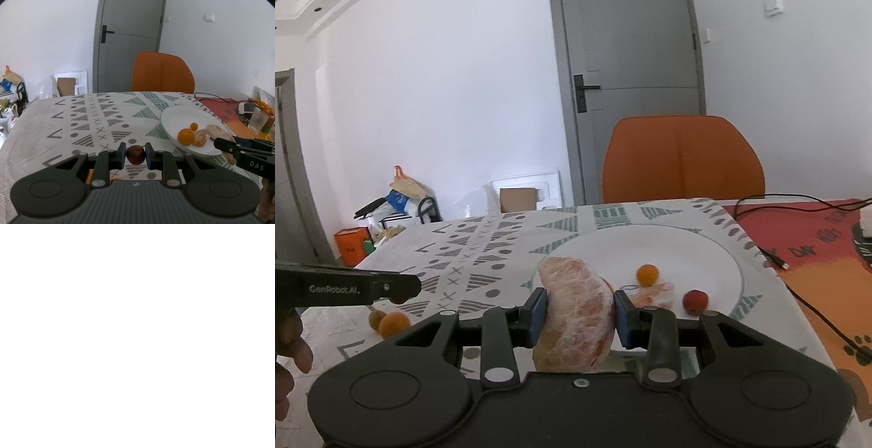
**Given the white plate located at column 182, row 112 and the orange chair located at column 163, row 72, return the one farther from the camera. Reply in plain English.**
Depth comparison of the white plate located at column 182, row 112 and the orange chair located at column 163, row 72: the farther is the orange chair.

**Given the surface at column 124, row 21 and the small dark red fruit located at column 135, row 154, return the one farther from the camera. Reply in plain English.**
Depth comparison of the surface at column 124, row 21 and the small dark red fruit located at column 135, row 154: the farther is the surface at column 124, row 21.

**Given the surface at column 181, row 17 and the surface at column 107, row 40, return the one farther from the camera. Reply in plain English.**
Depth comparison of the surface at column 181, row 17 and the surface at column 107, row 40: the farther is the surface at column 107, row 40.

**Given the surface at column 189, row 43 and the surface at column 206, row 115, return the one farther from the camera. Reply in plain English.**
Depth comparison of the surface at column 189, row 43 and the surface at column 206, row 115: the farther is the surface at column 189, row 43.

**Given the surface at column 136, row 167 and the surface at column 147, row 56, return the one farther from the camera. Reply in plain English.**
Depth comparison of the surface at column 136, row 167 and the surface at column 147, row 56: the farther is the surface at column 147, row 56.

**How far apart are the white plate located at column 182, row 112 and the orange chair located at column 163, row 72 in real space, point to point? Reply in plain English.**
As the crow flies, the white plate located at column 182, row 112 to the orange chair located at column 163, row 72 is 52.0 centimeters.

